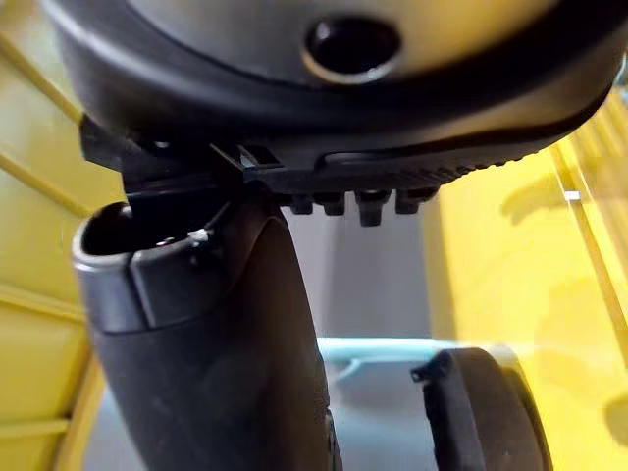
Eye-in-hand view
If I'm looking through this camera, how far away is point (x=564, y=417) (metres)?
0.142 m from the camera.

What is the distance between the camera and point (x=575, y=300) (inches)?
5.4 in or so.

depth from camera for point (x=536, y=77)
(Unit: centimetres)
Point (x=536, y=77) sits about 5.1 cm away.

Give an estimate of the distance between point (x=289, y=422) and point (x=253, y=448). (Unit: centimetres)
1.0 cm

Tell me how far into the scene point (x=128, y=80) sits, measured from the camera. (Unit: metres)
Approximately 0.052 m.

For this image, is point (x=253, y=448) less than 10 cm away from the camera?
Yes

